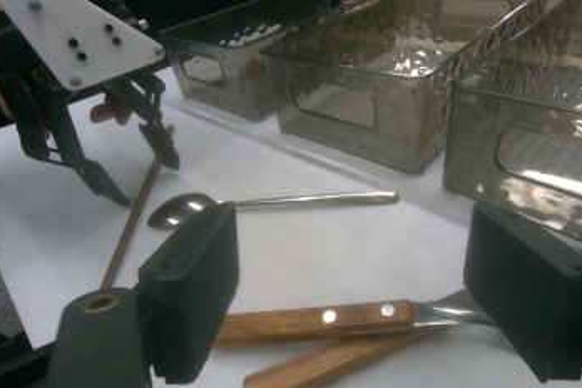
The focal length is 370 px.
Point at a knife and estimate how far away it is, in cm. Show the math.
Pixel: (352, 320)
Opposite edges: (350, 305), (353, 335)
Apparent span = √((353 − 350)² + (335 − 305)²) = 30 px
Actual span ≈ 1.3 cm
Distance from the camera = focal length × actual span / apparent span = 370 × 1.3 / 30 = 16.0 cm
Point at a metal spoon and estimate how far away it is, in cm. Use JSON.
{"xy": [169, 213], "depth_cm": 27.2}
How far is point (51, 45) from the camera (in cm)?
19.1
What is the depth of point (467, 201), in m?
0.244
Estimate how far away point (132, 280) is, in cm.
22.7
